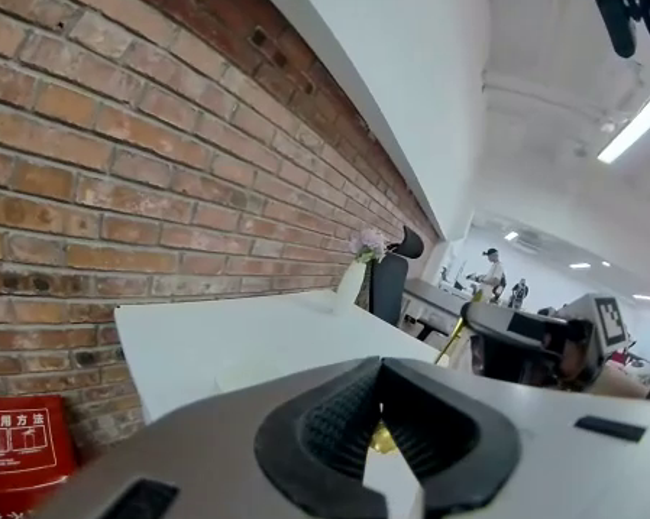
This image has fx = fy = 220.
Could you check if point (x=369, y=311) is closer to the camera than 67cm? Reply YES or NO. NO
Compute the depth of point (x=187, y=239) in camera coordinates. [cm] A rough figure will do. Looks like 48cm.
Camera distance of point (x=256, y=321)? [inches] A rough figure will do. Around 23in.
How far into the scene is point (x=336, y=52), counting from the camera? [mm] Point (x=336, y=52) sits about 394mm away.
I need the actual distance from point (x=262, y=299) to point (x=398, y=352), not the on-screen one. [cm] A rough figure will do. Around 47cm, point to point.
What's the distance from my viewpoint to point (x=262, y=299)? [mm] About 710mm.
